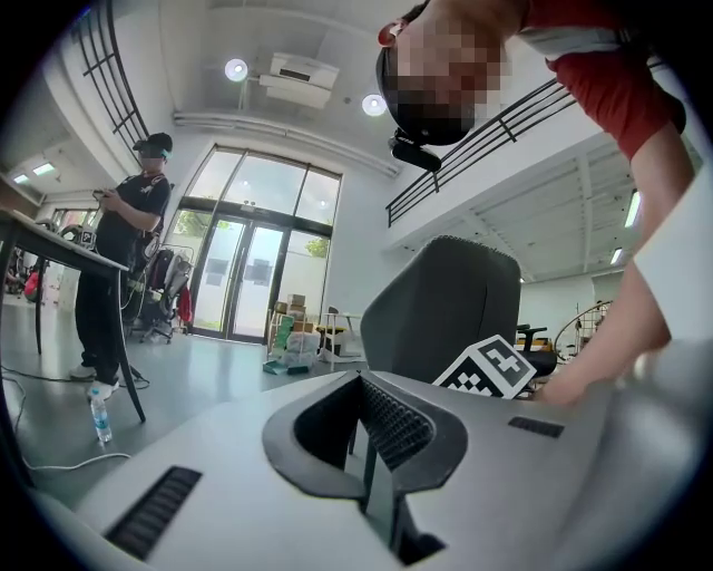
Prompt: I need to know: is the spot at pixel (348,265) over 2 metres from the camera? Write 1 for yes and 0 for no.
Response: 1

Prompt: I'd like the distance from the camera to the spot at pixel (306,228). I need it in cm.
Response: 367.1

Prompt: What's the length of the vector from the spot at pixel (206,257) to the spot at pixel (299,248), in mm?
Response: 1997

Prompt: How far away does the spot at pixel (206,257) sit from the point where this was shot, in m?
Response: 2.740

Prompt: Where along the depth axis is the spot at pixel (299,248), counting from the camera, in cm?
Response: 358.6

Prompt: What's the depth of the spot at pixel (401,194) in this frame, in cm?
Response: 375.8

